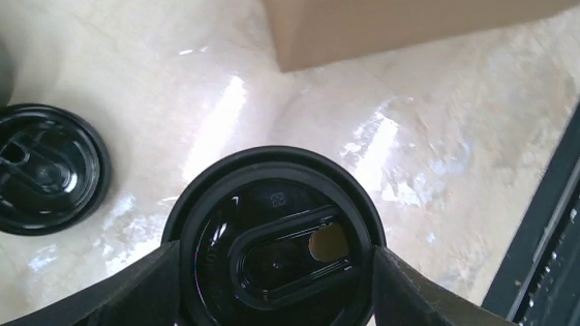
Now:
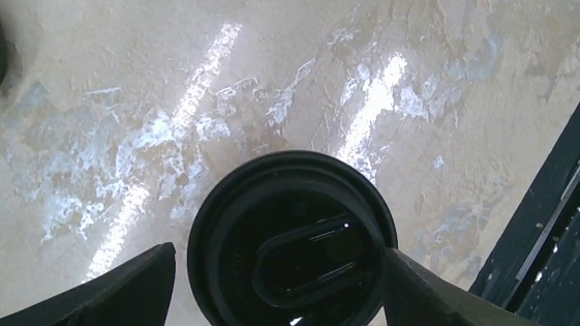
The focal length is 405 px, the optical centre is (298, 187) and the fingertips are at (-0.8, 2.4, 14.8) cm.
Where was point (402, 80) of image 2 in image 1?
[399, 177]
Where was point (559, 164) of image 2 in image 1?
[529, 233]
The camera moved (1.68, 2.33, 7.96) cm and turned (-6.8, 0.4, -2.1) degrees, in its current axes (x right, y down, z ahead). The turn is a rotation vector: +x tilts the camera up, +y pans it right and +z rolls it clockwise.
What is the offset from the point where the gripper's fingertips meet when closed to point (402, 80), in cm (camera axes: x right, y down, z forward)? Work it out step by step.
In image 1: (399, 177)
Lens distortion: small
With the camera's turn undone = (399, 177) rotated by (6.8, -0.4, 2.1) degrees = (398, 132)
Parallax in y = 132 - 80 = 52 px
Pixels from centre = 132 - 187 = -55 px
Depth = (focal length · move down - pixels from centre · move ahead) / parallax = (405 · 2.33 - (-55) · 7.96) / 52 = (943.65 - (-437.8)) / 52 = 1381.45 / 52 = 26.6 cm
Right of the camera = (x - centre x) · depth / focal length = (402 - 298) · 26.6 / 405 = 6.8 cm
Down from the camera = (y - centre y) · depth / focal length = (80 - 187) · 26.6 / 405 = -7.0 cm
From the fingertips = (right, down, depth) - fingertips = (6.8, -7.0, 26.6) - (-0.8, 2.4, 14.8) = (7.6, -9.4, 11.8) cm
Between the fingers? no
